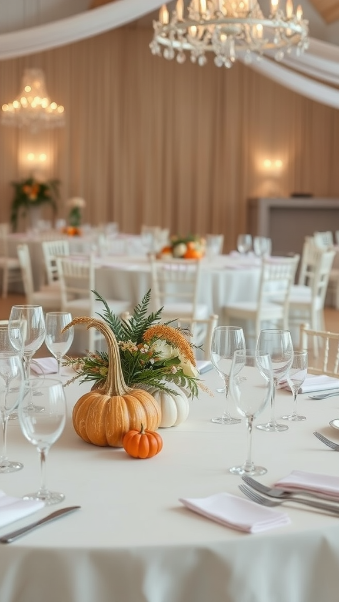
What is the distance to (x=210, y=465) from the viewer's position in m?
1.80

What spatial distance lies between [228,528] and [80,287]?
5478 millimetres

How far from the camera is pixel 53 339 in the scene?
93.0 inches

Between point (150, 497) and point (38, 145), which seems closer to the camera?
point (150, 497)

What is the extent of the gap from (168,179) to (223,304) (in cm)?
792

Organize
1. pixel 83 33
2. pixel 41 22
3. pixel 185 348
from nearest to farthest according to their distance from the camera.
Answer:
pixel 185 348 → pixel 83 33 → pixel 41 22

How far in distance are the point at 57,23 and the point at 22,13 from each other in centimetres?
295

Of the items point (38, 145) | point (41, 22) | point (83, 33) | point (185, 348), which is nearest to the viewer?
point (185, 348)

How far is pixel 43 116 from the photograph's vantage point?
38.2 feet

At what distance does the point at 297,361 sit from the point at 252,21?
14.1ft

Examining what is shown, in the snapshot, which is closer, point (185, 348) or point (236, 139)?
point (185, 348)

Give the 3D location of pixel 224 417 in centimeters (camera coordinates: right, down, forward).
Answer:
(15, 33, 220)

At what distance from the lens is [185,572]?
140 cm

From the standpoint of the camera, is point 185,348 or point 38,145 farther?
point 38,145

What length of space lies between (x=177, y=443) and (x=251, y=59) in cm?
602

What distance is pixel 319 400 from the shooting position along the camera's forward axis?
2.44 meters

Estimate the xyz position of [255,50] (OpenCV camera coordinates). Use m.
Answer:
(0.82, -2.37, 7.45)

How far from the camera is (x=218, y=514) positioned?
1497 mm

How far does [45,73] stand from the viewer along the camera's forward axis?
1348 cm

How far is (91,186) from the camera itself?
46.0 ft

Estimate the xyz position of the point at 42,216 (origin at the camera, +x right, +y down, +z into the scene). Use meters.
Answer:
(-2.24, -1.49, 13.80)

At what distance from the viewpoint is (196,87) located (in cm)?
1387

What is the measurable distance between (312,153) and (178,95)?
261 cm
